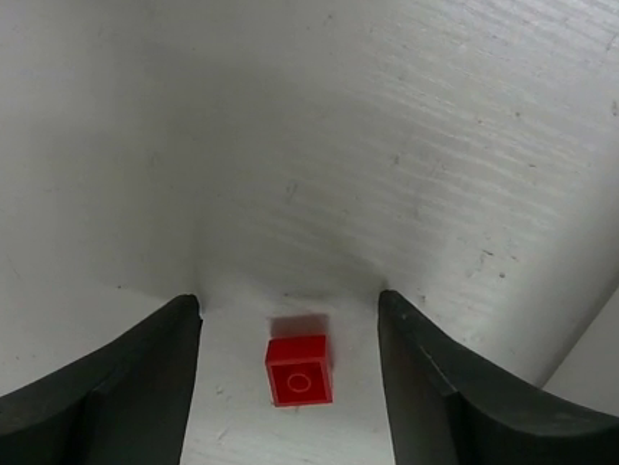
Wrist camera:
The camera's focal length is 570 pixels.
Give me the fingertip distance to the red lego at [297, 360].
approx 0.6 in
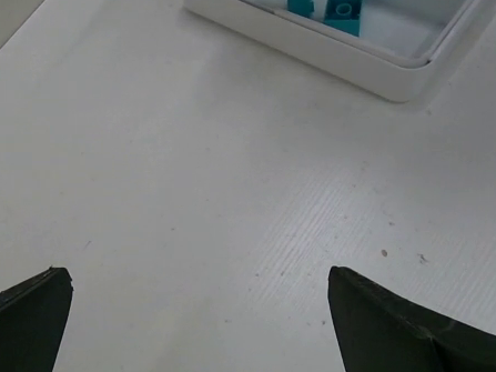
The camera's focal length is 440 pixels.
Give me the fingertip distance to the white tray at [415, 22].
approx 14.1 in
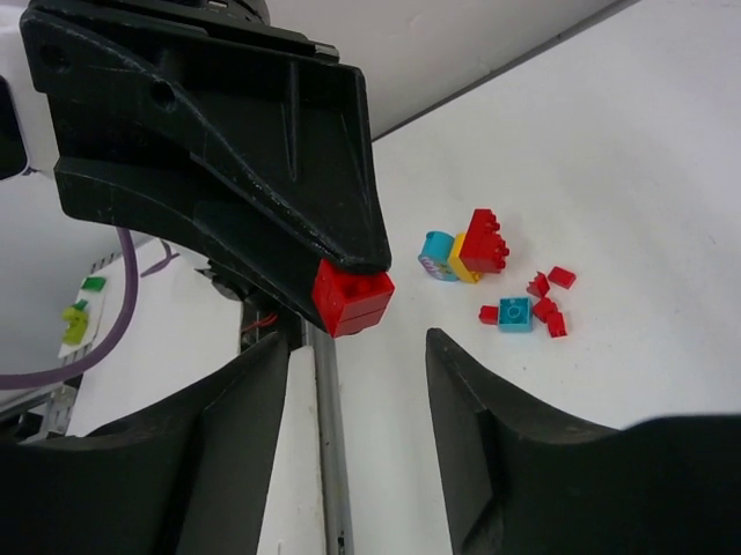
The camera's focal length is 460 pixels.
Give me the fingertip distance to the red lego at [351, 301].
approx 1.2 in
